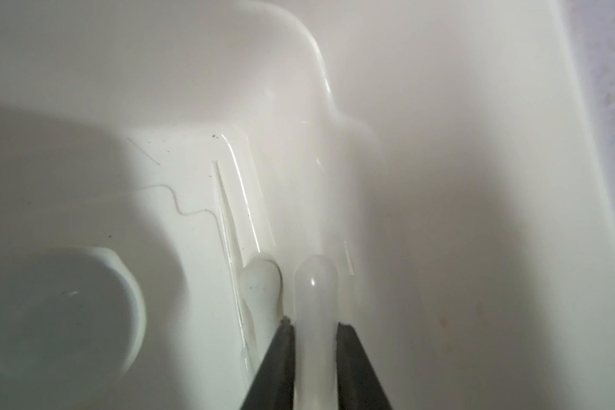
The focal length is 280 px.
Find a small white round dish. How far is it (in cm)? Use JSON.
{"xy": [50, 327], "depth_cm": 13.8}
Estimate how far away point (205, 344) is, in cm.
17.0
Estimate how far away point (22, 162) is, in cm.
14.0
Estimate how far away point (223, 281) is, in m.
0.180
